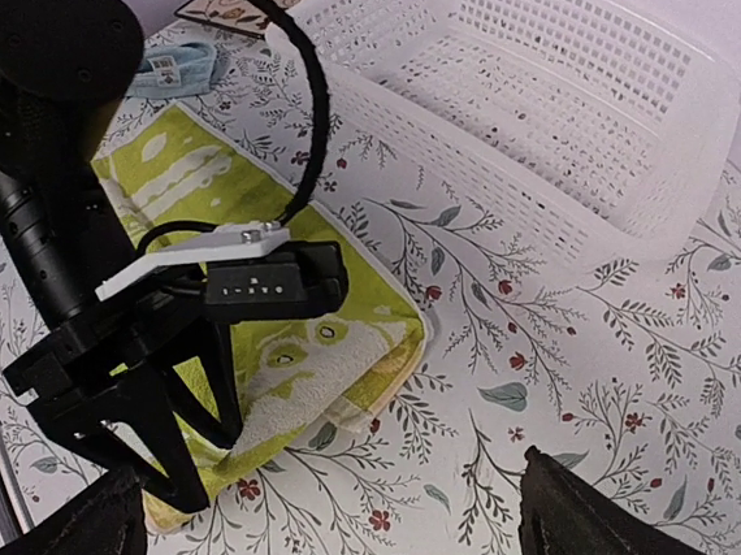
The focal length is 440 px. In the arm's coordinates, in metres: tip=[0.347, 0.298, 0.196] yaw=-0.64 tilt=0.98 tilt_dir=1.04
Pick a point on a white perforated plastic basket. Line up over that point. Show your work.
White perforated plastic basket: at (568, 113)
Spot straight below the gripper: (378, 493)
Offset right in the image ≈ 0.209 m
Offset up in the image ≈ 0.302 m
Image right, in the arm's axes = (cos(yaw), sin(yaw)) = (cos(-0.64), sin(-0.64)) = (0.802, -0.597)
Image up, in the arm's axes = (-sin(yaw), cos(yaw)) = (0.597, 0.802)
Move = offset right × image right + offset up × image up = 0.209 × (0.802, -0.597) + 0.302 × (0.597, 0.802) = (0.348, 0.117) m
Goal = tip + move = (0.347, 0.298) + (0.348, 0.117) = (0.695, 0.415) m
Distance to move = √(0.348² + 0.117²) = 0.367 m
Lined up already (within 0.02 m)? 0.367 ≥ 0.02, so no
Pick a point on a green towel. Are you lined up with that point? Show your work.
Green towel: at (338, 364)
Spot straight below the gripper: (378, 493)
Offset right in the image ≈ -0.017 m
Offset up in the image ≈ 0.075 m
Image right, in the arm's axes = (cos(yaw), sin(yaw)) = (cos(-0.64), sin(-0.64)) = (0.802, -0.597)
Image up, in the arm's axes = (-sin(yaw), cos(yaw)) = (0.597, 0.802)
Move = offset right × image right + offset up × image up = -0.017 × (0.802, -0.597) + 0.075 × (0.597, 0.802) = (0.031, 0.070) m
Goal = tip + move = (0.347, 0.298) + (0.031, 0.070) = (0.378, 0.368) m
Distance to move = √(0.031² + 0.070²) = 0.077 m
Lined up (within 0.02 m)? 0.077 ≥ 0.02, so no
